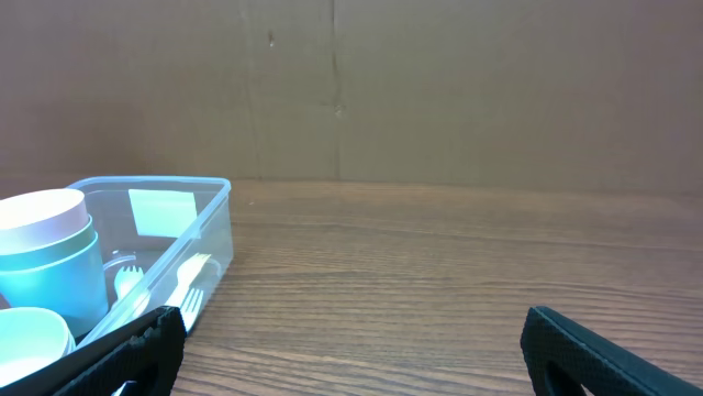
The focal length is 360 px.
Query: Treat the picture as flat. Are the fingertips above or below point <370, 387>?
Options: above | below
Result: above
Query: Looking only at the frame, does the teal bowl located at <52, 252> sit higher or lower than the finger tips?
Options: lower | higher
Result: higher
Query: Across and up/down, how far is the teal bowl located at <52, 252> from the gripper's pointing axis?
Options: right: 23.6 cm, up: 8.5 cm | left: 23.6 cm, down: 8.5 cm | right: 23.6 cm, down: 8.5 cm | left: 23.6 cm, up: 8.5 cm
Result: left: 23.6 cm, down: 8.5 cm
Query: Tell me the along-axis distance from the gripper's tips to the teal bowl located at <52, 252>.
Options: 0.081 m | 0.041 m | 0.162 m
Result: 0.162 m
